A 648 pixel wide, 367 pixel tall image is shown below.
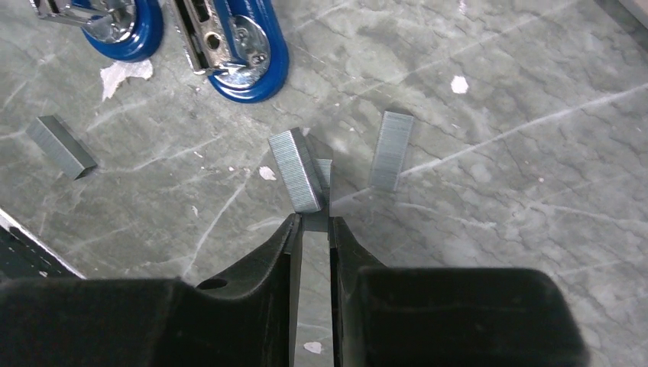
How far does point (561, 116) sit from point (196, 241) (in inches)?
7.25

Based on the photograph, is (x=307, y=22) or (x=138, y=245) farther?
(x=138, y=245)

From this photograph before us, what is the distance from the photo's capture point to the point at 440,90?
0.138 metres

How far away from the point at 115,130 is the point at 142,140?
0.015m

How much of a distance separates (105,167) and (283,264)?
0.139 metres

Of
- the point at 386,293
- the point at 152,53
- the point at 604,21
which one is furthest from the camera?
the point at 152,53

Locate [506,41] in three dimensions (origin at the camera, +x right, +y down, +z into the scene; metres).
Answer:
(0.069, -0.055, 0.129)

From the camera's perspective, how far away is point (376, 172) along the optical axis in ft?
0.480

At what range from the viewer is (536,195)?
0.146m

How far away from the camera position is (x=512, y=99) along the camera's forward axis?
5.32 inches

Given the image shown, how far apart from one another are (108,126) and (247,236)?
0.296 ft

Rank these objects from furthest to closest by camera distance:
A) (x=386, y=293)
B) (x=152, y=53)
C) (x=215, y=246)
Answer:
(x=215, y=246), (x=152, y=53), (x=386, y=293)

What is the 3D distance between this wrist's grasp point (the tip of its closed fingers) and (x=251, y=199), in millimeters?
40

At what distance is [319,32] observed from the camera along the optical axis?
5.44 inches

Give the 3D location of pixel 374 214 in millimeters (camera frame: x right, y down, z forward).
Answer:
(22, 16, 160)

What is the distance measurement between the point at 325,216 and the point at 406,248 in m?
0.043

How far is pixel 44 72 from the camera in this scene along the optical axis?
0.162 meters

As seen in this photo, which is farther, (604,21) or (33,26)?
(33,26)

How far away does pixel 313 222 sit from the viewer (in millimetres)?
160

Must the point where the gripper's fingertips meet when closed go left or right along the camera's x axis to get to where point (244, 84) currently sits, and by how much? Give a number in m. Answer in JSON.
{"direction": "left", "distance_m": 0.030}

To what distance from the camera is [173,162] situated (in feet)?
0.550

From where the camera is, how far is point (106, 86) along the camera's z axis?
6.30 inches

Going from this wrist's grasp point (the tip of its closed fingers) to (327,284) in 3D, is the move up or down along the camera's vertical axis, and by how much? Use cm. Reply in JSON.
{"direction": "down", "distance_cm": 3.6}

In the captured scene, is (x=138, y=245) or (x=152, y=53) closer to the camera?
(x=152, y=53)

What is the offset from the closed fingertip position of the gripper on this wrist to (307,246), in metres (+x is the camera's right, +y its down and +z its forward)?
(-0.006, 0.015, 0.023)

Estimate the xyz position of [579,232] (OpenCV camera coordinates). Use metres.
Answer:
(0.113, 0.023, 0.148)

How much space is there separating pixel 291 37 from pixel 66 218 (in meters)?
0.166
